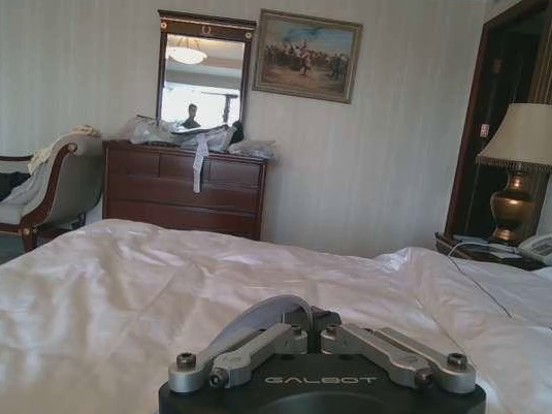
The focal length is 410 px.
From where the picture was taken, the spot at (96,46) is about 3.30m away.
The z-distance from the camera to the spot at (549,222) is 2.14m.
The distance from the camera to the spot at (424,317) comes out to 0.94m.
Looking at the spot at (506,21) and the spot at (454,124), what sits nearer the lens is the spot at (506,21).
